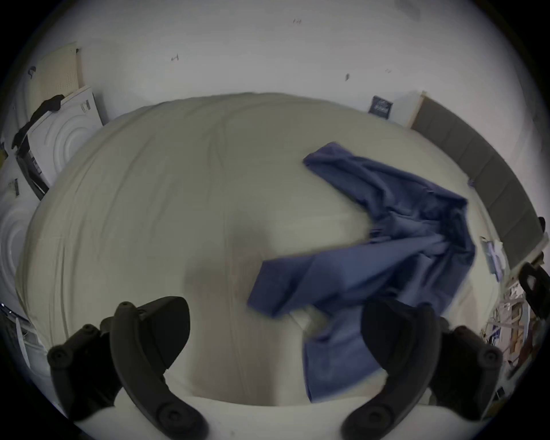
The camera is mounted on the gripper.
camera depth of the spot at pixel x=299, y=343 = 121 millimeters
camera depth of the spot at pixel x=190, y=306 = 127 millimeters
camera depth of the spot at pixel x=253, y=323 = 128 millimeters
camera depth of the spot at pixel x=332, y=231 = 193 millimeters
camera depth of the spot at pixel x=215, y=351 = 108 millimeters
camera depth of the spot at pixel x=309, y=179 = 237 millimeters
